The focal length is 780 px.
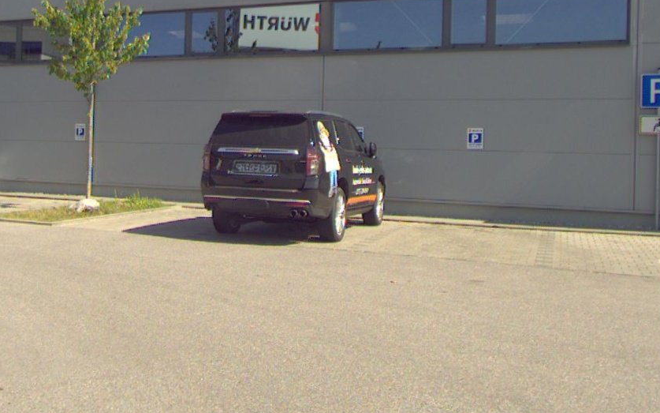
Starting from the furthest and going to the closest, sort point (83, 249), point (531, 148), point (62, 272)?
1. point (531, 148)
2. point (83, 249)
3. point (62, 272)

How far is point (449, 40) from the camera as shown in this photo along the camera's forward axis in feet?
55.0

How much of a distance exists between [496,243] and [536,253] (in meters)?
1.01

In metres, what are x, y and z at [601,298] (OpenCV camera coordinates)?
(2.55, 0.83, 8.33)

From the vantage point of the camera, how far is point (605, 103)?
16089 millimetres

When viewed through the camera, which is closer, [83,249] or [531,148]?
[83,249]

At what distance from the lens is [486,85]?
16.6 m

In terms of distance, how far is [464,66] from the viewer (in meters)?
16.6

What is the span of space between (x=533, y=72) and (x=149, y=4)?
8811 mm

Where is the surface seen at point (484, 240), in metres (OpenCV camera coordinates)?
(2.24, 0.46, 12.54)

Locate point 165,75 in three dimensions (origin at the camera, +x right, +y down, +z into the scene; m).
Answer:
(-3.95, -3.04, 18.38)

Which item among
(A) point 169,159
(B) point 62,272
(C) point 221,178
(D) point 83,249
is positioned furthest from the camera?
(A) point 169,159

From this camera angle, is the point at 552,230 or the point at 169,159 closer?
the point at 552,230

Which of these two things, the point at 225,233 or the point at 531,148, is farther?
the point at 531,148

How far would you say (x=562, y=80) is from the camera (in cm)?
1625

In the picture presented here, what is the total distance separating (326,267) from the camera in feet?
30.4

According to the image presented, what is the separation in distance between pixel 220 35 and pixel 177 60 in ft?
8.88

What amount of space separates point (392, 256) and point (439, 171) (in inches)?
274

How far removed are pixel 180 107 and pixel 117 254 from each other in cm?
929

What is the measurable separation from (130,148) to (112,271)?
35.7 feet

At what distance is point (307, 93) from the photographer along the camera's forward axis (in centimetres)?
1751

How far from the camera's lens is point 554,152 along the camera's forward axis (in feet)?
53.7

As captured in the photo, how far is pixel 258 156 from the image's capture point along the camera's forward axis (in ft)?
37.5
